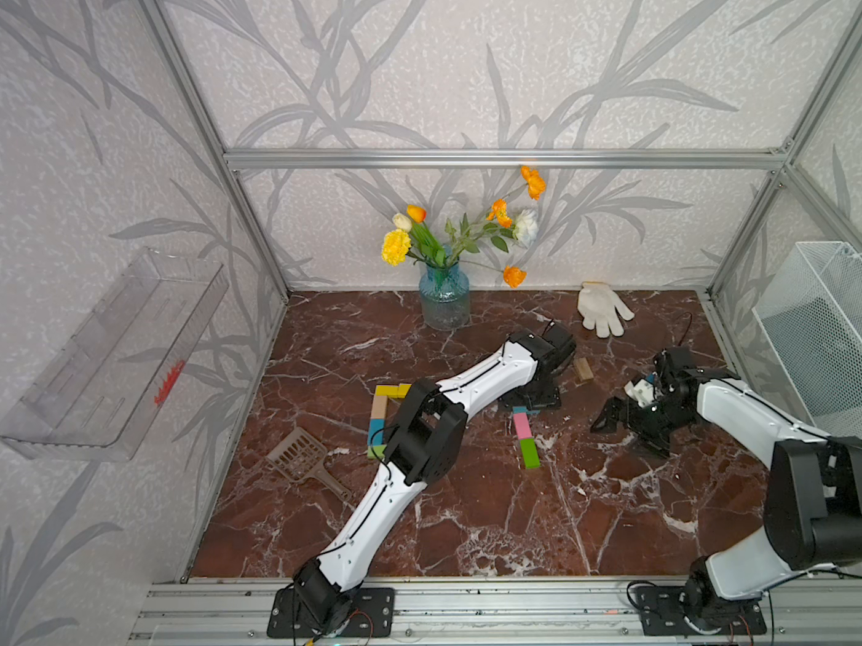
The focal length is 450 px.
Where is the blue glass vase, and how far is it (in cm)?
(446, 286), 110.8 cm
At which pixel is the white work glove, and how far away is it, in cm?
(600, 309), 118.6 cm
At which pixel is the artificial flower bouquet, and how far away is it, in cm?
(415, 238), 101.6 cm
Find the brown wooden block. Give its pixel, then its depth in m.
(584, 372), 1.051 m
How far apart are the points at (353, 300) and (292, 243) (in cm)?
20.9
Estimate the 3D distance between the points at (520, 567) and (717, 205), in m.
0.918
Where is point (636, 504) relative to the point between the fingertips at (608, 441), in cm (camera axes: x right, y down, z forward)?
4.8, 11.8, -1.7
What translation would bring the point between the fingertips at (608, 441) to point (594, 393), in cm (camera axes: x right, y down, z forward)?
0.6, -7.4, 14.1
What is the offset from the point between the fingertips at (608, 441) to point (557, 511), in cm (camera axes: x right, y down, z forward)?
-10.5, 12.7, -2.7
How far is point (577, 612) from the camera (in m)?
0.763
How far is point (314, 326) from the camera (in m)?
1.163
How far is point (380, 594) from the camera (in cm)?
76.3
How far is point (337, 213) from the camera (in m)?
1.089
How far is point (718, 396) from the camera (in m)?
0.622
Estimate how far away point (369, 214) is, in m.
1.094
